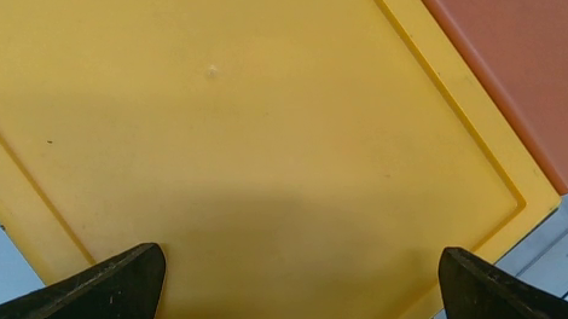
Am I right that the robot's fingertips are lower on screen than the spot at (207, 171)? Yes
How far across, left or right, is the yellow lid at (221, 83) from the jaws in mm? 28 millimetres left
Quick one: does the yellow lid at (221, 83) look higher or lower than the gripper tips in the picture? Higher
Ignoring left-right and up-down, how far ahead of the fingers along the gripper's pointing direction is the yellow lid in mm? Approximately 52 millimetres
